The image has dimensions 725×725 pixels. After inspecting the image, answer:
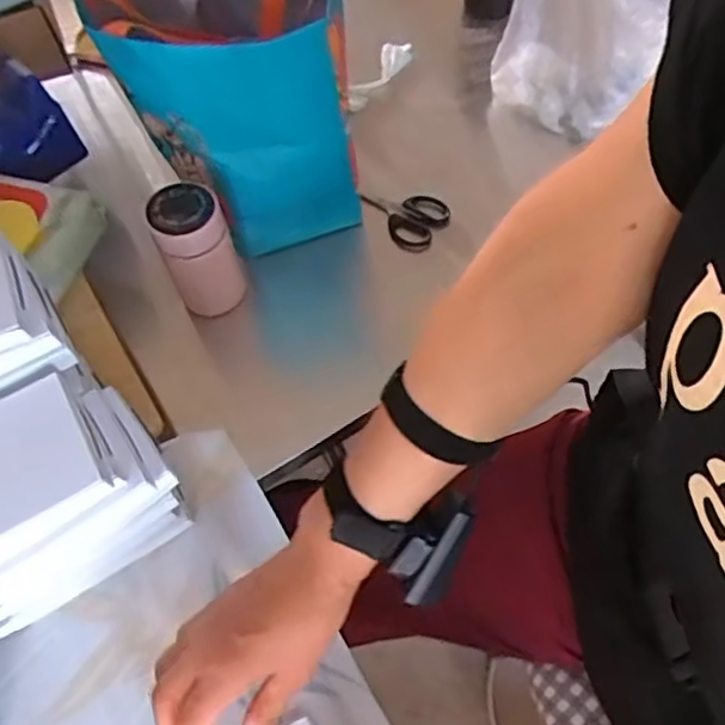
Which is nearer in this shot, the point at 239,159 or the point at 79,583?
the point at 79,583

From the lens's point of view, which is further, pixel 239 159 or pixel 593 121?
pixel 593 121

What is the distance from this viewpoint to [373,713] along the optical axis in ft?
1.708

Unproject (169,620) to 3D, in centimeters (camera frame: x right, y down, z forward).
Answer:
(-14.1, 19.2, 56.3)

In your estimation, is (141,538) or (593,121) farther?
(593,121)

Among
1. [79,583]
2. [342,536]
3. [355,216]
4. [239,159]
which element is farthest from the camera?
[355,216]

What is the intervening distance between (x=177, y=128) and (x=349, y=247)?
9.49 inches

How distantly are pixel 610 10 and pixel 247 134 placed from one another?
408mm

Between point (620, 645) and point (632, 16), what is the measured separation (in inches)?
25.42

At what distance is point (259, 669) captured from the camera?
1.449 ft

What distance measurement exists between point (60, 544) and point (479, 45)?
777mm

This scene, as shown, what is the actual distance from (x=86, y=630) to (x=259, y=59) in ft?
1.483

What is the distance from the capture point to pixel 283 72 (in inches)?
23.86

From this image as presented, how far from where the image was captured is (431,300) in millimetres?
925

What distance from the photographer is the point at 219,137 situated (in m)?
0.658

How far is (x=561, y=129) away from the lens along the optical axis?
85.7 cm

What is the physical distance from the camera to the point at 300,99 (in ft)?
2.075

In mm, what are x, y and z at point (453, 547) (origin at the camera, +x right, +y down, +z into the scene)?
(57, 114, 448)

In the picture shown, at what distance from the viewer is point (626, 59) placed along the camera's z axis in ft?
2.564

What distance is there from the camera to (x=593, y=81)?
802 mm

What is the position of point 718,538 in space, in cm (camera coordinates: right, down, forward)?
(14.0, 6.9, 27.5)

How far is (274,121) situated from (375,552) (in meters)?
0.390

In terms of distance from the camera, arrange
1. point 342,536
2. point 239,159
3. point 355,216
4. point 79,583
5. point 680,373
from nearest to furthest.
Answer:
point 680,373 < point 342,536 < point 79,583 < point 239,159 < point 355,216
